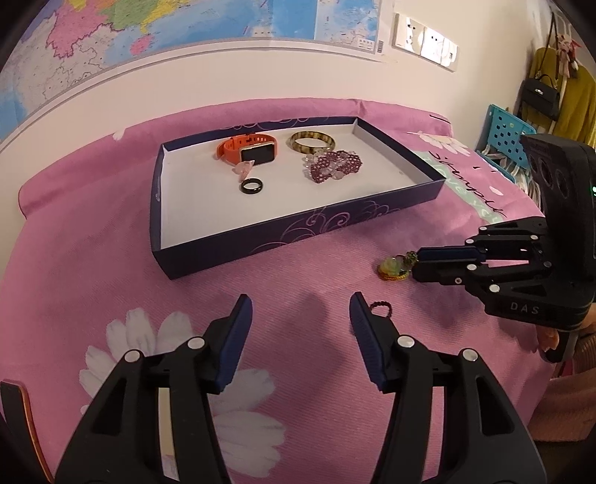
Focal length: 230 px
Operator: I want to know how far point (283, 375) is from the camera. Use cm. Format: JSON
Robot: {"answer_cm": 11}
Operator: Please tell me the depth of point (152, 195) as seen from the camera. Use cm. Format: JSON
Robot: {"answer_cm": 16}
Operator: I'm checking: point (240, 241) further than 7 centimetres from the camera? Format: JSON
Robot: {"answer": true}
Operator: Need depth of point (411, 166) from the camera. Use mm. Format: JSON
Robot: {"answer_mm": 266}
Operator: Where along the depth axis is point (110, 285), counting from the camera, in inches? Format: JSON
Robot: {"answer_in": 5}
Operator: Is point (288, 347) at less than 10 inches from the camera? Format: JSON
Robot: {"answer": true}
